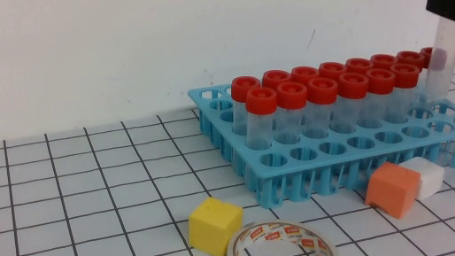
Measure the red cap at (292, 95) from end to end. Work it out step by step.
Actual size ~ 2.7 cm
Endpoints: (277, 95), (306, 95)
Size in the image = 306 - 277 = 29 px
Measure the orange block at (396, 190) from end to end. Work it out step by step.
Actual size ~ 4.5 cm
Endpoints: (369, 181), (414, 197)
Size in the image = sqrt((414 - 369)**2 + (197 - 181)**2) = 48 px
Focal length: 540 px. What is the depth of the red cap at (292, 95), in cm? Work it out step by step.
Distance = focal length * actual size / size in the image = 540 * 2.7 / 29 = 50.3 cm
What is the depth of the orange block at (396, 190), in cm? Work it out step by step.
Distance = focal length * actual size / size in the image = 540 * 4.5 / 48 = 50.6 cm
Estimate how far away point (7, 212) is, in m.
0.527
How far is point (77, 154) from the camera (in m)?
0.620
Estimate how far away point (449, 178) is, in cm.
58.7
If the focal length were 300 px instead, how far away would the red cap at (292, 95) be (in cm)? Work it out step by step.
Distance = focal length * actual size / size in the image = 300 * 2.7 / 29 = 27.9 cm
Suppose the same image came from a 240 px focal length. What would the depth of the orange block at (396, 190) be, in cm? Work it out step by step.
Distance = focal length * actual size / size in the image = 240 * 4.5 / 48 = 22.5 cm
